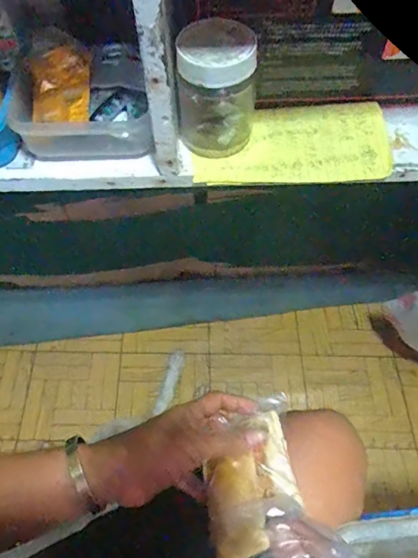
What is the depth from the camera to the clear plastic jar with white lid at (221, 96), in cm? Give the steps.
Edges: (216, 17), (216, 159)
Physical span across the view ≈ 13.4 cm
Span in the image = 159 - 17 = 142 px
Focal length ≈ 420 px
Depth = focal length × physical span / span in the image = 420 × 13.4 / 142 = 39.6 cm
